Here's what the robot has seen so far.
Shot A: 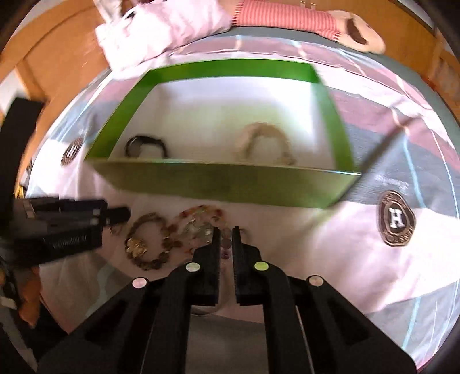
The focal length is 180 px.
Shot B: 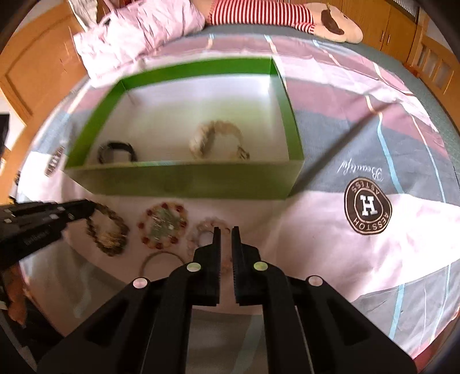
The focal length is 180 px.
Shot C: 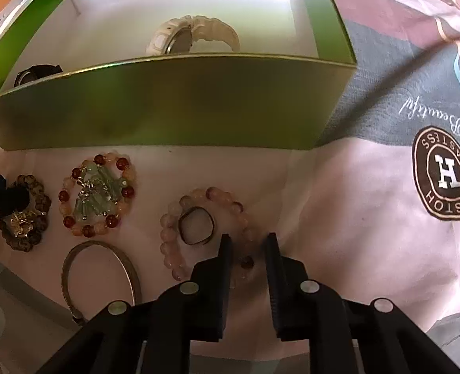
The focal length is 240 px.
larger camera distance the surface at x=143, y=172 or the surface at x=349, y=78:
the surface at x=143, y=172
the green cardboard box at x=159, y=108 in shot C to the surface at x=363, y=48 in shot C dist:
18.9 centimetres
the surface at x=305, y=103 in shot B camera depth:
26.2 centimetres
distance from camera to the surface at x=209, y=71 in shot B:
24.2 centimetres
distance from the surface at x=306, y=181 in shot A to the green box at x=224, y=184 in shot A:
6.9 centimetres
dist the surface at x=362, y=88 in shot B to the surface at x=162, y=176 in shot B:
48.5 centimetres
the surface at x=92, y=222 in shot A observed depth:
9.2 centimetres
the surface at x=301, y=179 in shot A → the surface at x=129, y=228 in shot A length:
19.3 centimetres
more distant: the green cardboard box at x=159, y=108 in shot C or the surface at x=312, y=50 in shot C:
the surface at x=312, y=50 in shot C
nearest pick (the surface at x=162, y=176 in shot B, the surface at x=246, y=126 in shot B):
the surface at x=162, y=176 in shot B
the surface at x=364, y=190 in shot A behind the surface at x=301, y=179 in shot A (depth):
4.2 centimetres
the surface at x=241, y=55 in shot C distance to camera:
7.5 centimetres
